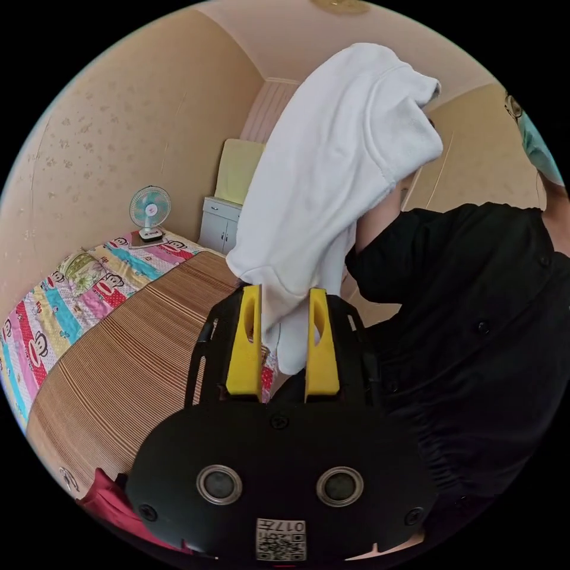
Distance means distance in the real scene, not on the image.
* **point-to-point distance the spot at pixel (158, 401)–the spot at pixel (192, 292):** 0.688 m.
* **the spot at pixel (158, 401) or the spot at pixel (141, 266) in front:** The spot at pixel (158, 401).
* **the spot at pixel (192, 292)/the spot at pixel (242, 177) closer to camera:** The spot at pixel (192, 292).
